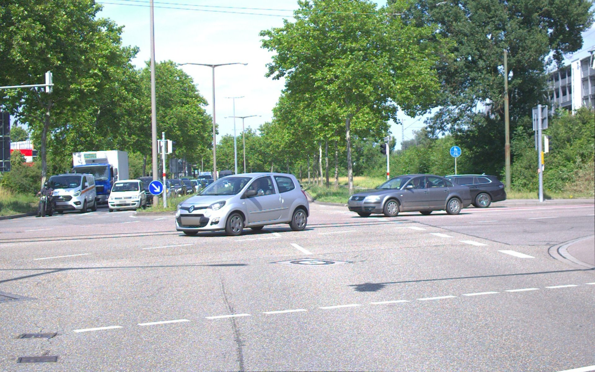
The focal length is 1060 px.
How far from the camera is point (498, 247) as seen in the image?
20.0 meters

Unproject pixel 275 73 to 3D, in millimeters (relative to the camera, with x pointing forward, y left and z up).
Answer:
(60079, 1117, 6116)

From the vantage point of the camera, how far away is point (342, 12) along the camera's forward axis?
57.3 m

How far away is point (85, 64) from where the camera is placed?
49690mm

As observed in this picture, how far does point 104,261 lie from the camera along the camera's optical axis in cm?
1751

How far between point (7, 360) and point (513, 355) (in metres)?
4.08

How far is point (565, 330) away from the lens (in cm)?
991

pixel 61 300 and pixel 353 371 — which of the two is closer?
pixel 353 371

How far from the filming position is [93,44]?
49285 mm

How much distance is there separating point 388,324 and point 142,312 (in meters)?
2.70

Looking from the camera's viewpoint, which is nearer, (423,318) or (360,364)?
(360,364)

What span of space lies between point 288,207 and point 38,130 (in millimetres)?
54501

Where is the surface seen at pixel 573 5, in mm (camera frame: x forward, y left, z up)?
(64310, -16821, 10609)

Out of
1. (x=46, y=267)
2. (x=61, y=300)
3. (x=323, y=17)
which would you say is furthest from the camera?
(x=323, y=17)

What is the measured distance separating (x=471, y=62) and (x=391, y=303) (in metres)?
52.3

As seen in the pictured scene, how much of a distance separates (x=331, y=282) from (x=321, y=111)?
6295cm

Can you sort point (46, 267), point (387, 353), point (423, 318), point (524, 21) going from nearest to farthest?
1. point (387, 353)
2. point (423, 318)
3. point (46, 267)
4. point (524, 21)

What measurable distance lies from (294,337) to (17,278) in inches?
259

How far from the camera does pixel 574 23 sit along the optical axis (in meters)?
67.0

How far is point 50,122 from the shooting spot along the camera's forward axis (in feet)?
244

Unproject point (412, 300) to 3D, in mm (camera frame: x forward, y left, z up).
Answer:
(12150, -1337, -1343)

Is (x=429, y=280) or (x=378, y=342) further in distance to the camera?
(x=429, y=280)

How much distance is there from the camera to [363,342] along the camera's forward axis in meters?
9.20
